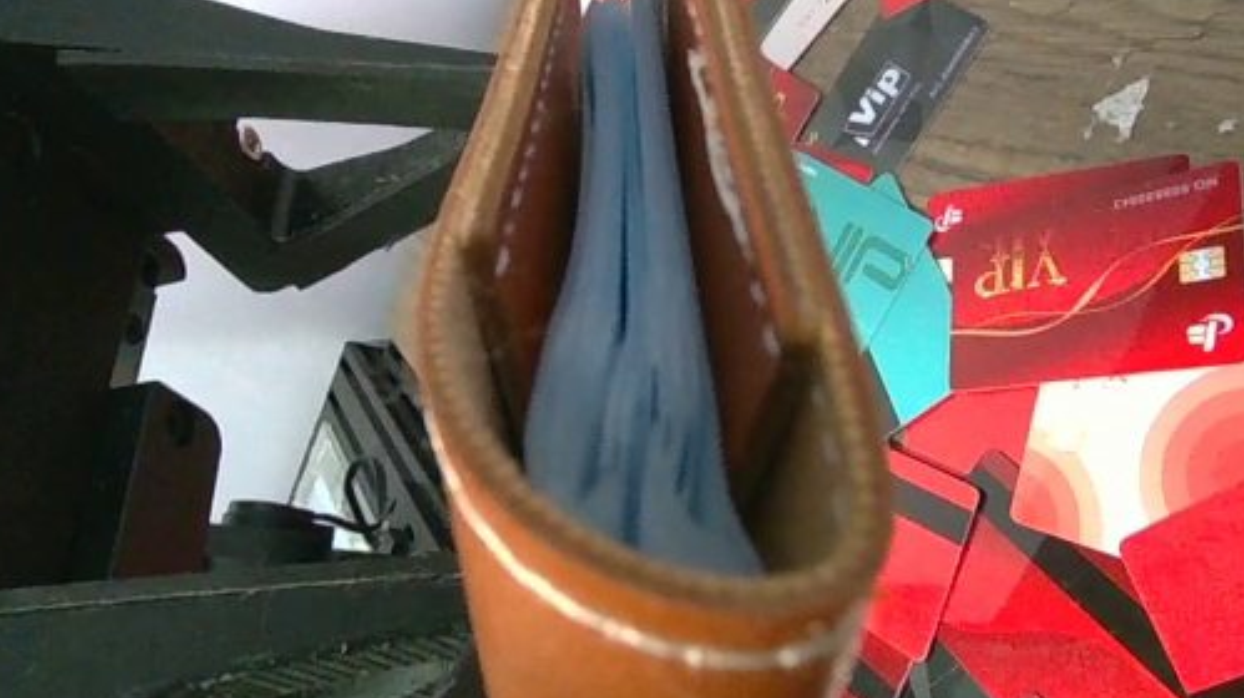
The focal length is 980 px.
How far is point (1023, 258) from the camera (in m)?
0.289
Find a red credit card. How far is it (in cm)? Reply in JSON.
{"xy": [1123, 282], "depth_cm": 26.2}
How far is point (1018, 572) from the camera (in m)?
0.265
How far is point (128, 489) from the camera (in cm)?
14.3
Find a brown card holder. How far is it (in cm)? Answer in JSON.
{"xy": [669, 684], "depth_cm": 3.7}
